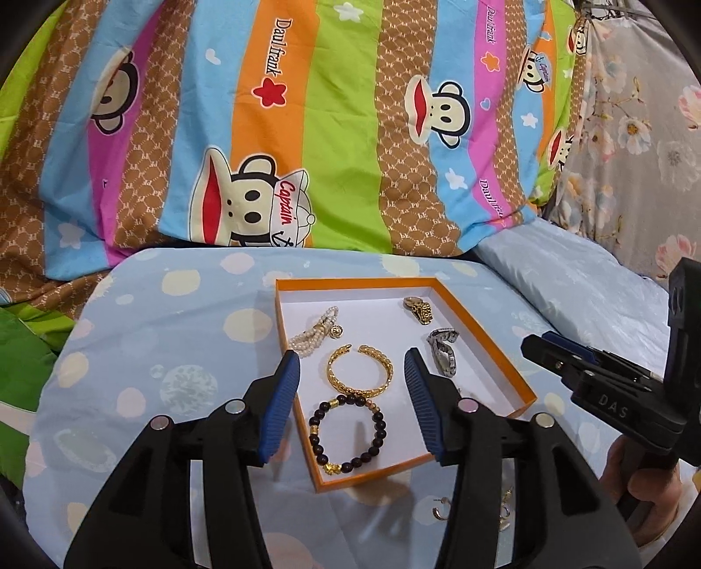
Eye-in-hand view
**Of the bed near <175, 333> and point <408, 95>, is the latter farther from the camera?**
yes

